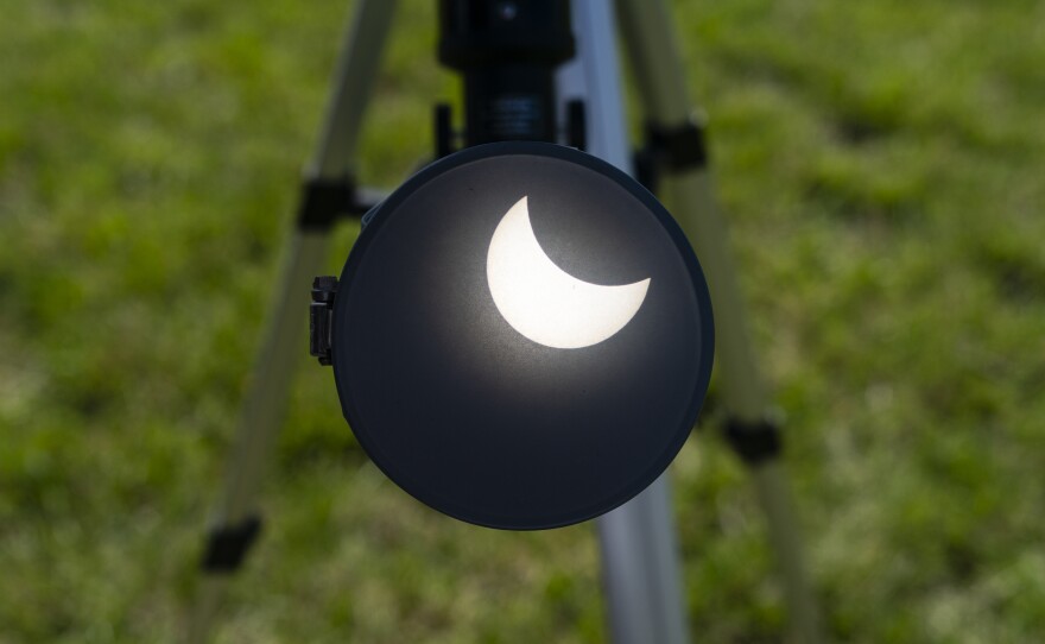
Would you mind estimating how wide the round black disc at pixel (514, 374) is? Answer in mm. Digits only. Answer: 123
How long is the black metal clamp at pixel (322, 319) physically? Answer in mm. Digits only. Answer: 29
How far is the round black disc at pixel (514, 374) from where the picture was taken? Answer in mm. Digits only. Answer: 449
What's the distance to the black metal clamp at pixel (322, 319) from the camera position? Answer in mm. Digits only. Answer: 458
Find the distance between the round black disc at pixel (514, 374) and the black metal clamp at pixel (322, 319). Answer in mm. Digits only. Answer: 66
